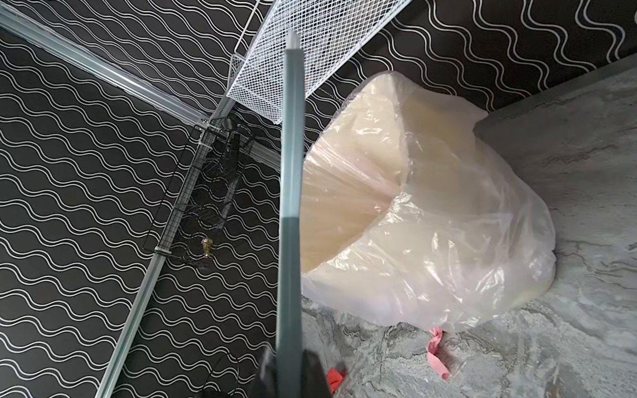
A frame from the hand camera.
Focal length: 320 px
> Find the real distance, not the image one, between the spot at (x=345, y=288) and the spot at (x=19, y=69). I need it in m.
0.90 m
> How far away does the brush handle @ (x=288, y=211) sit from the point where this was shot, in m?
0.10 m
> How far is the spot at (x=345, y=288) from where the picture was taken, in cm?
35 cm
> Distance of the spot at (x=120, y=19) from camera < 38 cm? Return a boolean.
false
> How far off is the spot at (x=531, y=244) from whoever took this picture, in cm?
27 cm
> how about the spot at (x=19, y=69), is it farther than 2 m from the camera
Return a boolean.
false
